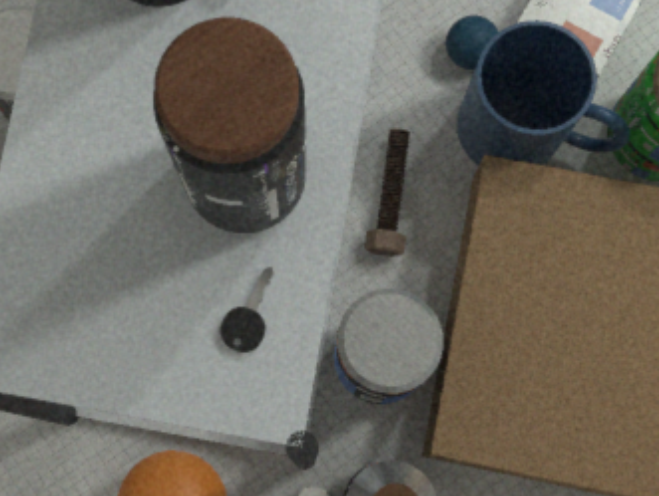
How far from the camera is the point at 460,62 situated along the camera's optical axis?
36.75 inches

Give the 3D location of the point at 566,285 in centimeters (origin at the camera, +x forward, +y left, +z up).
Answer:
(86.4, -15.7, -2.5)

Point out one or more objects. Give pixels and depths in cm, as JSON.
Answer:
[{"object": "ball", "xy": [468, 40], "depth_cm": 92.2}, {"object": "key", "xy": [247, 319], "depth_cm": 61.2}, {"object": "bolt", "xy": [391, 200], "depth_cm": 92.1}, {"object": "box", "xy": [648, 345], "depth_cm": 85.8}]

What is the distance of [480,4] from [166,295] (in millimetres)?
450

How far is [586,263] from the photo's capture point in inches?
34.12

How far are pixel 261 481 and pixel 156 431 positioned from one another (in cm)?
8.3

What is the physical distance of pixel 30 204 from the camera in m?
0.624

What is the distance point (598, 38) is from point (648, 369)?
0.803 feet

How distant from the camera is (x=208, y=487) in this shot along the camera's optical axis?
84.3 cm

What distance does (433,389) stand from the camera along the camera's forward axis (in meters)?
0.915

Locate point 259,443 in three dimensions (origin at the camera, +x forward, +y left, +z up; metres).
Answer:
(0.895, 0.049, -0.137)

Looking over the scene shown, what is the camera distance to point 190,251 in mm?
621

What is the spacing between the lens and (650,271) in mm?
866

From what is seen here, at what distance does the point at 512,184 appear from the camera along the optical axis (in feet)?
2.873
